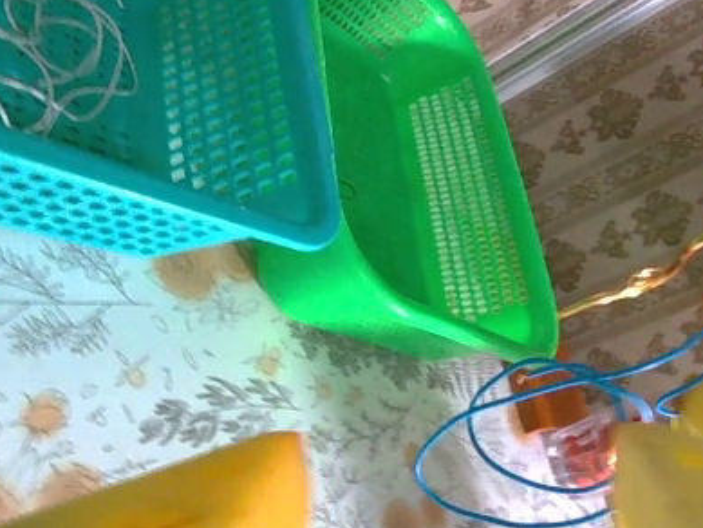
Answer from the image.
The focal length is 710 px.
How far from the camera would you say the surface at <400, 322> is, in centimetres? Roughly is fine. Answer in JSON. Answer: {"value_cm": 43}
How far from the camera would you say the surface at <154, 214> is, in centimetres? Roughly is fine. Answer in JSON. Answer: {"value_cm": 32}
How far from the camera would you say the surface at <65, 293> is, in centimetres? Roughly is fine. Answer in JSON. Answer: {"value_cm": 35}
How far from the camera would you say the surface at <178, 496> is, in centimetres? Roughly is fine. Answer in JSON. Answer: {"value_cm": 8}
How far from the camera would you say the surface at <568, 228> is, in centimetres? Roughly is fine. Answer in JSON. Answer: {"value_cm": 84}
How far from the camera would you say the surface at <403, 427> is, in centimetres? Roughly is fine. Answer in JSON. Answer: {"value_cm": 51}
